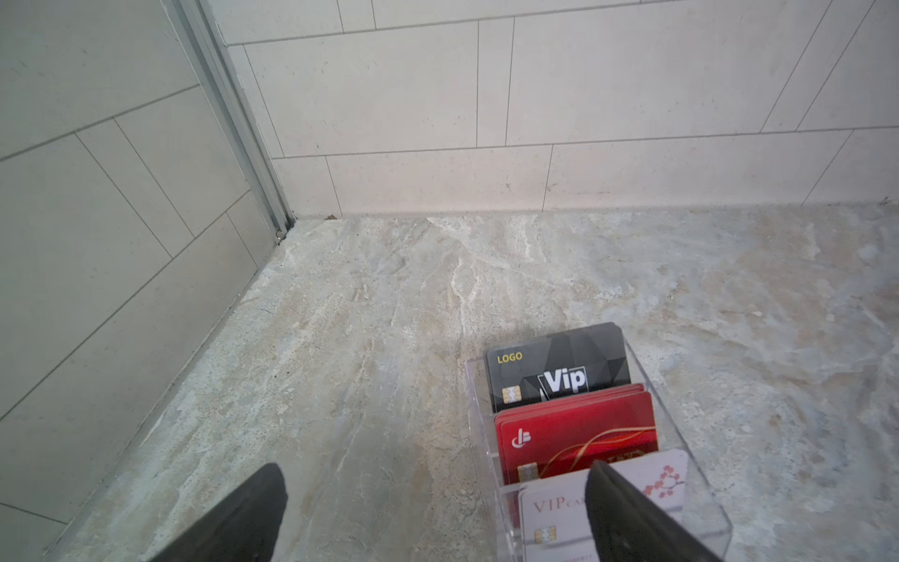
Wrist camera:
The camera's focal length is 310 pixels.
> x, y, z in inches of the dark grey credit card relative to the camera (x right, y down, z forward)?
3.4, 1.4, 7.5
